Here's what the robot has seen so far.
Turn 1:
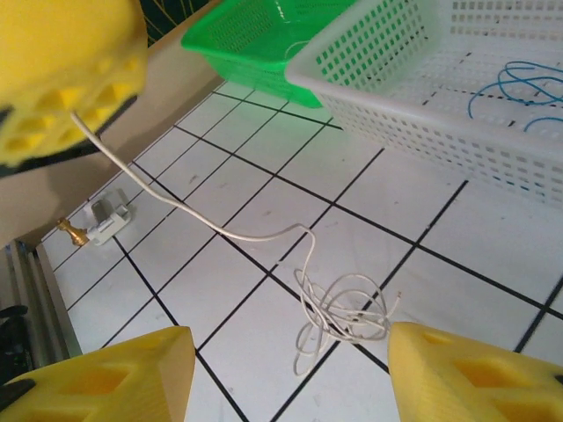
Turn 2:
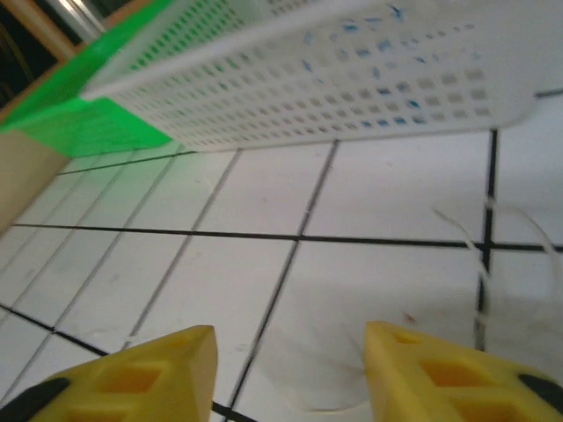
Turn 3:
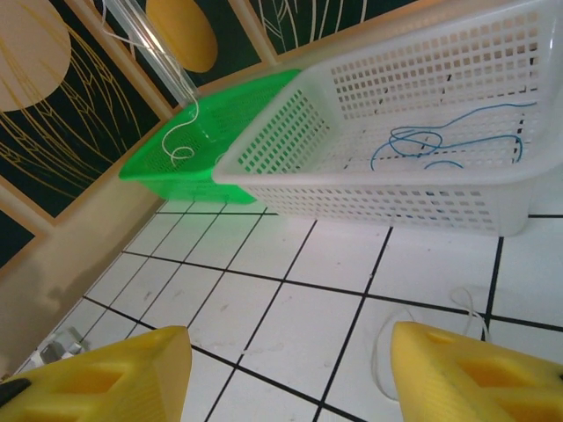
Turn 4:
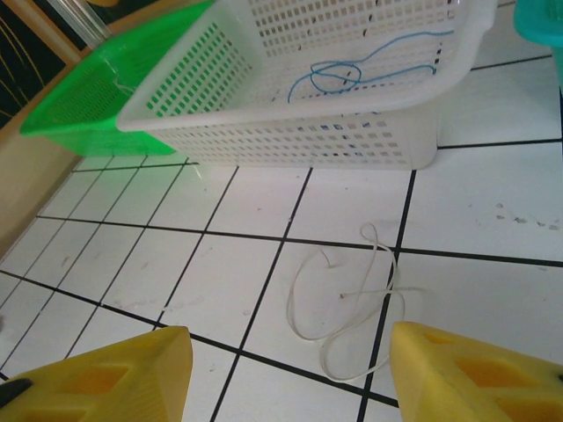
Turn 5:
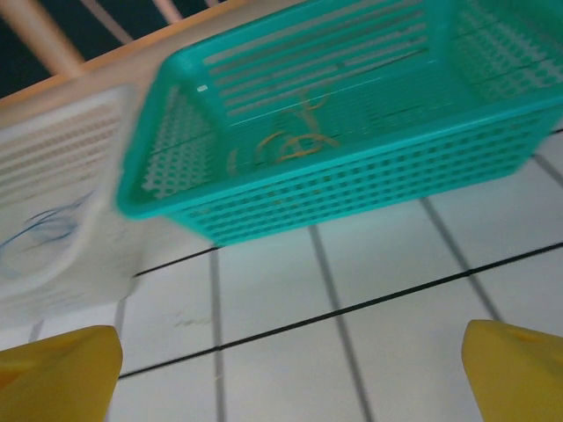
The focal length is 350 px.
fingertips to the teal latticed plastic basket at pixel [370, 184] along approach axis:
0.18 m
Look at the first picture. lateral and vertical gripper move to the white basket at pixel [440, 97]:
0.18 m right, 0.02 m up
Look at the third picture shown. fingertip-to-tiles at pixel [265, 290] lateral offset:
0.02 m left
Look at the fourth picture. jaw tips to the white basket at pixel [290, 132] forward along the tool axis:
0.20 m
